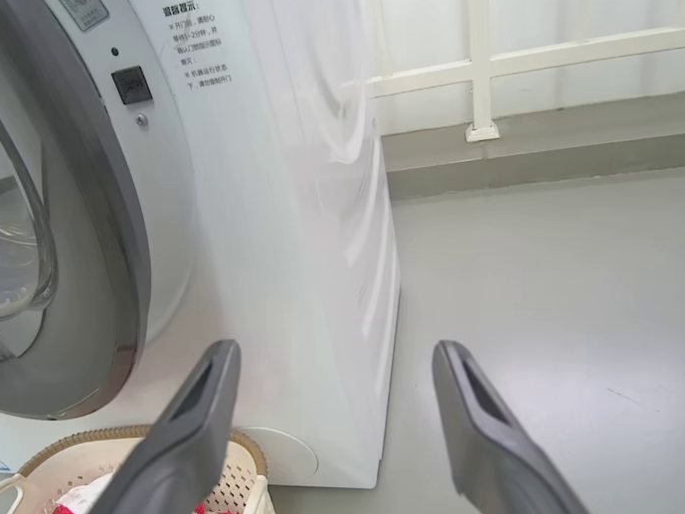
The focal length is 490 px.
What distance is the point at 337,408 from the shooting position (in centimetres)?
44.4

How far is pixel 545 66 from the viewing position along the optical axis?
3.506 feet

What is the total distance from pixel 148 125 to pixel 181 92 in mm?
50

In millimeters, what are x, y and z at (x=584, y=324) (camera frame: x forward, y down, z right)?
(707, 96, 341)

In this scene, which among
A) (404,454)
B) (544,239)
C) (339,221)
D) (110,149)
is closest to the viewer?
(110,149)

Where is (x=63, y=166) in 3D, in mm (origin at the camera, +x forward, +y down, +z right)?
(290, -55, -170)

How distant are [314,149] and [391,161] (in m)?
0.800

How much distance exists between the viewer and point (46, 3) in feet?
0.979

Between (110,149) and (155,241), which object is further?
(155,241)

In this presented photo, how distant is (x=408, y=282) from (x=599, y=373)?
13.38 inches

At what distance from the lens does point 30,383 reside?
1.384ft

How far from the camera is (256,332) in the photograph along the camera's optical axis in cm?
40.7

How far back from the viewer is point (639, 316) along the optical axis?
696 millimetres

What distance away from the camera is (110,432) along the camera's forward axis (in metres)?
0.513

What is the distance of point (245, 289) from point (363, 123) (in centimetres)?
30.0

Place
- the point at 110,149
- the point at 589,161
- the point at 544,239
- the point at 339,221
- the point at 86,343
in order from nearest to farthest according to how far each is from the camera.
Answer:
the point at 110,149
the point at 86,343
the point at 339,221
the point at 544,239
the point at 589,161

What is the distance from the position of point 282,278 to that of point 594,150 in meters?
0.919

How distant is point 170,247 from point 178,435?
1.112 ft

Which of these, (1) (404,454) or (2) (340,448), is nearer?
(2) (340,448)

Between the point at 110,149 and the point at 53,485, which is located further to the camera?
the point at 53,485

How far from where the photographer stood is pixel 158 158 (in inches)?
13.68

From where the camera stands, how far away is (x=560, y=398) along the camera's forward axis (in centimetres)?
60.5

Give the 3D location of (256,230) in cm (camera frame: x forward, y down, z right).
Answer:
(35.0, -1.9, -6.3)
